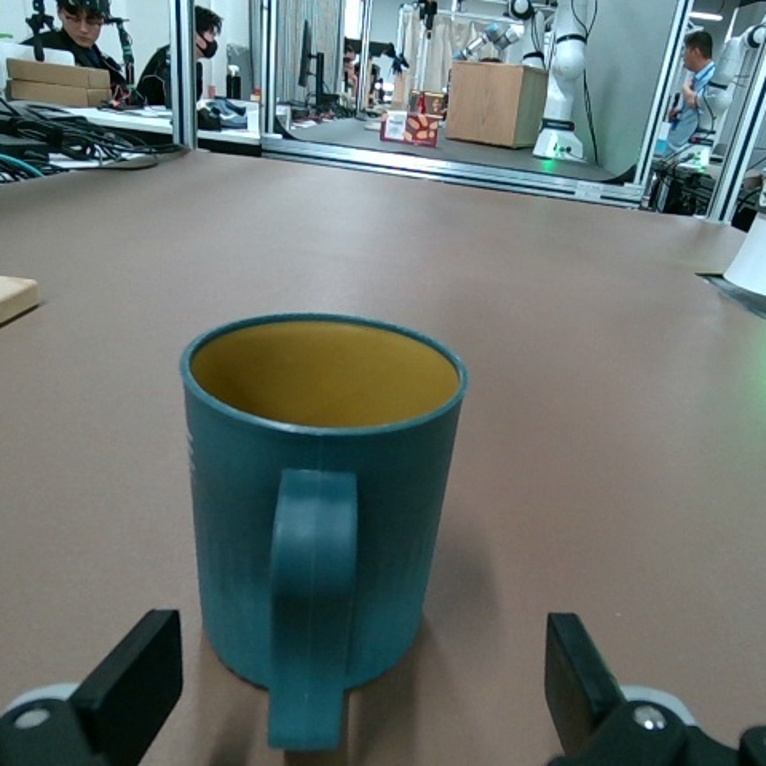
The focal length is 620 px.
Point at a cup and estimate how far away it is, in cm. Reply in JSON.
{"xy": [324, 414], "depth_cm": 22.0}
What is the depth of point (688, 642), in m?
0.222
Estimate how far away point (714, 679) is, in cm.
20.9
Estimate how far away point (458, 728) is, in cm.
18.2
